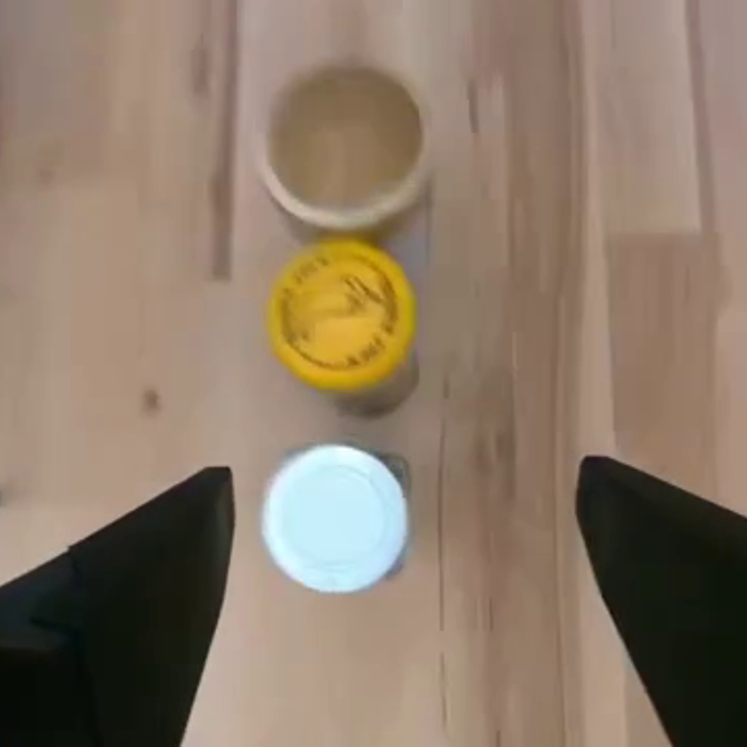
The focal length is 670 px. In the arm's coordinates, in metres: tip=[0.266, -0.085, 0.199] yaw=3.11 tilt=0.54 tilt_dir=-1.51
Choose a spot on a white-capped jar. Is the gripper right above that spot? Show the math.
White-capped jar: pixel (335, 519)
Going straight down, the gripper lands at: (395, 504)
Offset right in the image ≈ -0.019 m
Offset up in the image ≈ -0.005 m
Image right, in the arm's axes = (cos(yaw), sin(yaw)) = (cos(3.11), sin(3.11)) = (-1.000, 0.032)
Image up, in the arm's axes = (-sin(yaw), cos(yaw)) = (-0.032, -1.000)
Move = offset right · image right + offset up · image up = -0.019 · (-1.000, 0.032) + (-0.005) · (-0.032, -1.000) = (0.019, 0.004) m
Target = tip + move = (0.266, -0.085) + (0.019, 0.004) = (0.285, -0.081) m
Length of the move = √(0.019² + 0.004²) = 0.019 m
Lined up (within 0.02 m)? 0.019 < 0.02, so yes
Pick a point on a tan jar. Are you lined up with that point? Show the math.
Tan jar: pixel (345, 146)
Going straight down, the gripper lands at: (395, 504)
Offset right in the image ≈ -0.015 m
Offset up in the image ≈ 0.117 m
Image right, in the arm's axes = (cos(yaw), sin(yaw)) = (cos(3.11), sin(3.11)) = (-1.000, 0.032)
Image up, in the arm's axes = (-sin(yaw), cos(yaw)) = (-0.032, -1.000)
Move = offset right · image right + offset up · image up = -0.015 · (-1.000, 0.032) + 0.117 · (-0.032, -1.000) = (0.011, -0.117) m
Target = tip + move = (0.266, -0.085) + (0.011, -0.117) = (0.277, -0.202) m
Length of the move = √(0.011² + (-0.117)²) = 0.118 m
Lined up (within 0.02 m)? 0.118 ≥ 0.02, so no
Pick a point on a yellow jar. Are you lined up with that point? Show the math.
Yellow jar: pixel (339, 316)
Going straight down, the gripper lands at: (395, 504)
Offset right in the image ≈ -0.017 m
Offset up in the image ≈ 0.058 m
Image right, in the arm's axes = (cos(yaw), sin(yaw)) = (cos(3.11), sin(3.11)) = (-1.000, 0.032)
Image up, in the arm's axes = (-sin(yaw), cos(yaw)) = (-0.032, -1.000)
Move = offset right · image right + offset up · image up = -0.017 · (-1.000, 0.032) + 0.058 · (-0.032, -1.000) = (0.015, -0.059) m
Target = tip + move = (0.266, -0.085) + (0.015, -0.059) = (0.281, -0.144) m
Length of the move = √(0.015² + (-0.059)²) = 0.061 m
Lined up (within 0.02 m)? 0.061 ≥ 0.02, so no
